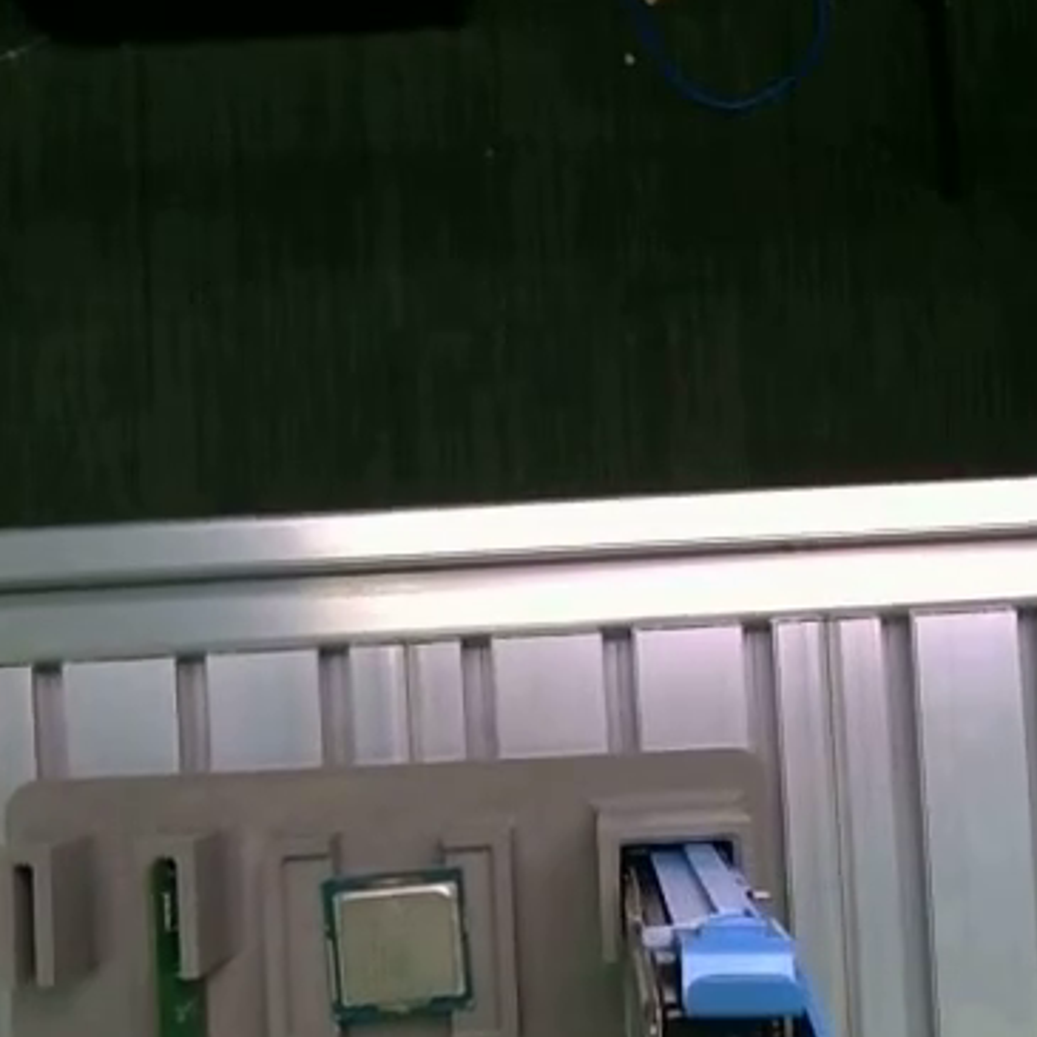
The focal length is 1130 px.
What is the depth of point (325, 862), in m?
0.294
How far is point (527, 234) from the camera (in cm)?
110.6
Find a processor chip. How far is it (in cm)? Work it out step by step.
Position in the image: (390, 921)
Opposite edges: (391, 876), (403, 1012)
Size in pixels = √((403 - 391)² + (1012 - 876)²) = 137 px
True size ≈ 3.5 cm
Depth = focal length · true size / size in pixels = 1130 · 3.5 / 137 = 28.9 cm
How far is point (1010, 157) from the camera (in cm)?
114.0
